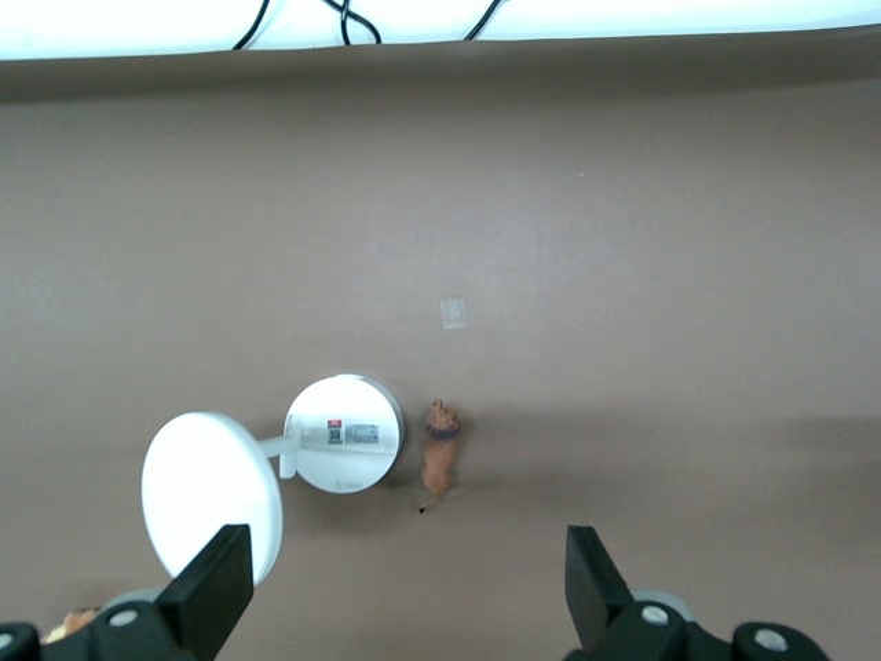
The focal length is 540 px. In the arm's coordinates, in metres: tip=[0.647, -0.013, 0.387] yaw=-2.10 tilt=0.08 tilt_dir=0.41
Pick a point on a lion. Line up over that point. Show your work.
Lion: at (442, 462)
Spot straight below the gripper: (460, 380)
Gap right in the image ≈ -0.017 m
Gap up in the image ≈ -0.071 m
Image right, in the arm's axes = (cos(yaw), sin(yaw)) = (cos(-2.10), sin(-2.10)) = (-0.505, -0.863)
Image up, in the arm's axes = (-sin(yaw), cos(yaw)) = (0.863, -0.505)
Move = gap right × image right + gap up × image up = -0.017 × (-0.505, -0.863) + (-0.071) × (0.863, -0.505) = (-0.053, 0.051) m
Goal = tip + move = (0.647, -0.013) + (-0.053, 0.051) = (0.594, 0.038) m
Length of the move = √((-0.053)² + 0.051²) = 0.074 m
Lined up to begin with (within 0.02 m)? 0.074 ≥ 0.02, so no
